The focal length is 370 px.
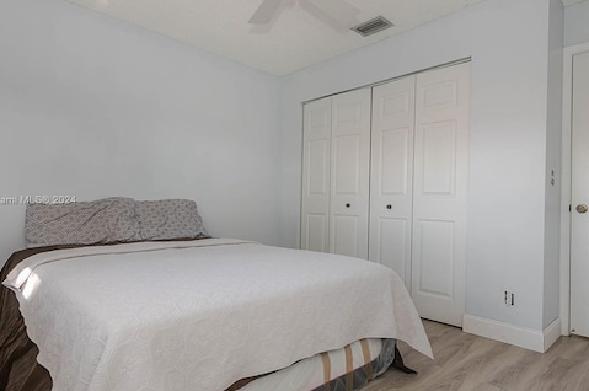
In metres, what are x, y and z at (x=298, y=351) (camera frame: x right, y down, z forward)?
(0.02, 0.64, 1.48)

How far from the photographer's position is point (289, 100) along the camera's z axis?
14.1 ft

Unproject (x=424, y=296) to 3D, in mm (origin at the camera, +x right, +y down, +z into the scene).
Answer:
(1097, 852, 2998)

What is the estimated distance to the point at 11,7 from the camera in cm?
268

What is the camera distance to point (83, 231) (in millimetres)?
2693

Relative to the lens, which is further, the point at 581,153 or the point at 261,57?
the point at 261,57

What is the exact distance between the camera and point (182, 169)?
11.5 ft

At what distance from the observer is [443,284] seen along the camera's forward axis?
9.46 feet

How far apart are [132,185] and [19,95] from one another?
97 centimetres

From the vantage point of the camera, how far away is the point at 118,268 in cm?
175

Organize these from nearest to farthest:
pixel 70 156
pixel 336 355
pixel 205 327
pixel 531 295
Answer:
1. pixel 205 327
2. pixel 336 355
3. pixel 531 295
4. pixel 70 156

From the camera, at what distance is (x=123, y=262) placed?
75.9 inches

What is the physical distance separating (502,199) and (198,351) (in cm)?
228

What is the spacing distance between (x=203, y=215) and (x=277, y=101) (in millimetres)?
1642

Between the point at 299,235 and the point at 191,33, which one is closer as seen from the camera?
the point at 191,33

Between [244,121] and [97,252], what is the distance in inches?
87.6

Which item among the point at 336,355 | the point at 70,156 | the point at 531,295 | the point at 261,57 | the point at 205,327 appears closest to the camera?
the point at 205,327

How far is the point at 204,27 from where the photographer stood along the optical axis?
3.20 meters

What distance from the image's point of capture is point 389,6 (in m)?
2.76

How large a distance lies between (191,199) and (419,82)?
2327 mm

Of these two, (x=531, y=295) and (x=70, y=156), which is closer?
(x=531, y=295)

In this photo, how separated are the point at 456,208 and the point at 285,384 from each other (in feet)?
6.50

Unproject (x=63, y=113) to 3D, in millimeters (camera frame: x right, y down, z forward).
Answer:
(-1743, -617, 2870)
